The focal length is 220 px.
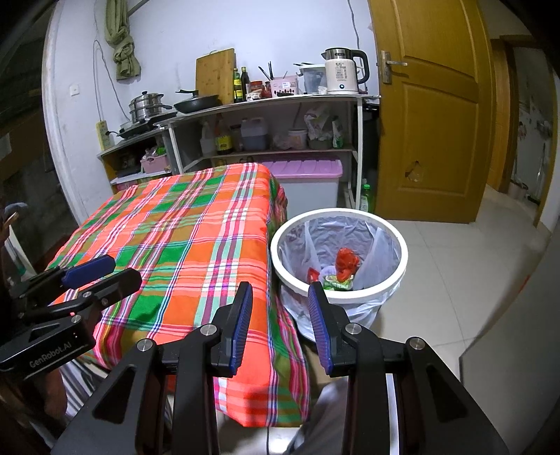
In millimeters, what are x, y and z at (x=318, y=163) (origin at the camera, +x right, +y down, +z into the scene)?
(222, -402, 1157)

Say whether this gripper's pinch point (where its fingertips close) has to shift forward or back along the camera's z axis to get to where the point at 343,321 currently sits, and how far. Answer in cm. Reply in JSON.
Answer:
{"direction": "back", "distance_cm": 4.6}

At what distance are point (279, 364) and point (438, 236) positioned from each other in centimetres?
126.9

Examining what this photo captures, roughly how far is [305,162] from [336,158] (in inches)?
7.93

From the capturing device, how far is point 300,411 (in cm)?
17.6

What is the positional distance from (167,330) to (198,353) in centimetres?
17.2

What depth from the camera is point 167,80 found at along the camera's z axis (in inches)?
46.33

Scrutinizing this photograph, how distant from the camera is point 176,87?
1209mm

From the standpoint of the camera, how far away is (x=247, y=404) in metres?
0.149

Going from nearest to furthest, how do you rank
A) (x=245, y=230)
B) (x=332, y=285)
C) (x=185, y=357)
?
(x=185, y=357)
(x=245, y=230)
(x=332, y=285)

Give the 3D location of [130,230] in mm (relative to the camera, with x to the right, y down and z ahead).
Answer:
(-319, -9, 384)

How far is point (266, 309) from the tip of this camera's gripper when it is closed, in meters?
0.116

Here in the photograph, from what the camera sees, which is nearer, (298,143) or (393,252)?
(393,252)

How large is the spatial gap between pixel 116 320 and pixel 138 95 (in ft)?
6.369

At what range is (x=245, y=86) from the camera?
1132 mm

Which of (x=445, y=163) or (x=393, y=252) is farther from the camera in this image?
(x=445, y=163)

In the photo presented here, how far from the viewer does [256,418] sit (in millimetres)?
143

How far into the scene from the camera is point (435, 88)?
0.680 metres

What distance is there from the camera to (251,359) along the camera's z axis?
0.578 ft

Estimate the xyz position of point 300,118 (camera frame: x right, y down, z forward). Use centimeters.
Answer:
(14.4, -77.0, 126.4)

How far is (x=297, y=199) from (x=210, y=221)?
2.741ft

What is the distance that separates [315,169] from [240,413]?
3.629 feet

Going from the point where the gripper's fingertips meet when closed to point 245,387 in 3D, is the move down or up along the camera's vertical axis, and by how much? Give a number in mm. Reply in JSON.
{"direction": "down", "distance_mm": 101}

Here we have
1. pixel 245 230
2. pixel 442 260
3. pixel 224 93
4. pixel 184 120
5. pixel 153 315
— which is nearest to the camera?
pixel 153 315

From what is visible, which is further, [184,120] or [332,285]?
[184,120]

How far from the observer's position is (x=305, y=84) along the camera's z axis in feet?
3.141

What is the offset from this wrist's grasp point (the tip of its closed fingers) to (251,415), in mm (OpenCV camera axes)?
(-26, 128, 14)
